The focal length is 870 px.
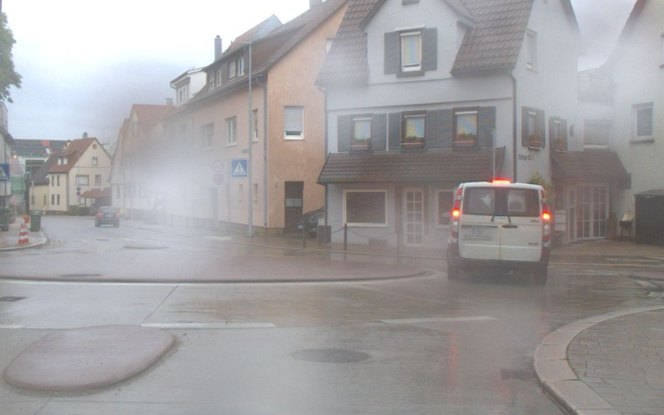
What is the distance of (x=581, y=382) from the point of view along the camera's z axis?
23.8 feet

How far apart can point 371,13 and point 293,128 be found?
9.31 m

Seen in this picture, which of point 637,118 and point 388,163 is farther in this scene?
point 388,163

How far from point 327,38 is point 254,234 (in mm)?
8961

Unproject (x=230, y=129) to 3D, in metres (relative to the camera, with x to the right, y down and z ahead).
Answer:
(-5.29, -3.90, 45.26)

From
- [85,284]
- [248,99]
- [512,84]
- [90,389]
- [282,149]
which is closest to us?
[90,389]

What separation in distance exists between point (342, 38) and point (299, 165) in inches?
299

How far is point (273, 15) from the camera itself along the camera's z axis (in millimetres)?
54010

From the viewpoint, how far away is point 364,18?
32827 millimetres

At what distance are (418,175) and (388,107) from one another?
2.87 meters

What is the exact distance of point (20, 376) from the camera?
23.0 ft

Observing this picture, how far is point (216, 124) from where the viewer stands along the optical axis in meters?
46.8

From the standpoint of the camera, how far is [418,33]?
2965cm

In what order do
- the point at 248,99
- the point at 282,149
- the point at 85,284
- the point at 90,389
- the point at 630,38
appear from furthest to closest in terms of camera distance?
the point at 248,99 → the point at 282,149 → the point at 85,284 → the point at 630,38 → the point at 90,389

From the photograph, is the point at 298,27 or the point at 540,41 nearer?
the point at 540,41

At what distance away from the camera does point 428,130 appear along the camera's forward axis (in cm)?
2958

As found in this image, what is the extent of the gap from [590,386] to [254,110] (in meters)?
34.3

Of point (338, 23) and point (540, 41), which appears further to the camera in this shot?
point (338, 23)

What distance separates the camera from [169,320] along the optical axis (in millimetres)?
10727

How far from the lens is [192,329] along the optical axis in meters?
10.1

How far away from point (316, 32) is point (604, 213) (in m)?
14.2

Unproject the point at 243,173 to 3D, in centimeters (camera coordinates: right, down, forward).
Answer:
(-390, -146, 3836)

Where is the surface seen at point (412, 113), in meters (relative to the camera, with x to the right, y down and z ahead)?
(2.72, -3.05, 29.97)
